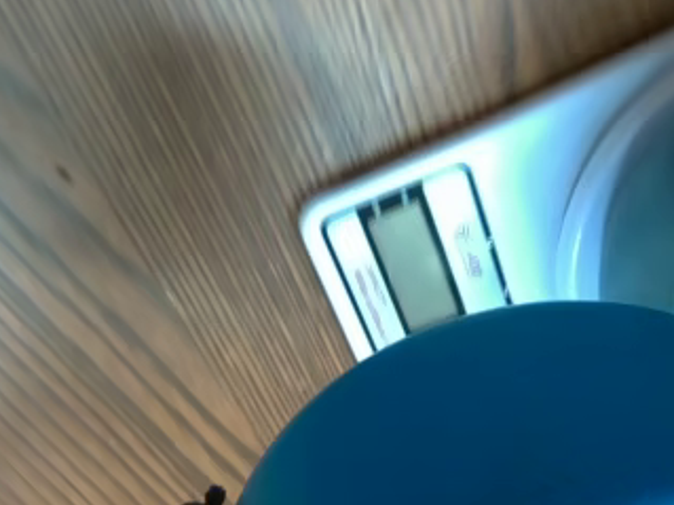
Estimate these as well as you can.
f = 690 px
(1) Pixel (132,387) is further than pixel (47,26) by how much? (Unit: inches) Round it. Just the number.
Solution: 2
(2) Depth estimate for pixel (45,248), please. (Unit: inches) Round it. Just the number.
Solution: 9
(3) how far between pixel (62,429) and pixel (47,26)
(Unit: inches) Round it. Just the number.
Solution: 6
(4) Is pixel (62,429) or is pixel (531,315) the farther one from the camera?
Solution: pixel (62,429)
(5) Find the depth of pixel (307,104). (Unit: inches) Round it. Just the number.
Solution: 10
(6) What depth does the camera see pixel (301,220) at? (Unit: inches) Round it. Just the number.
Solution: 10
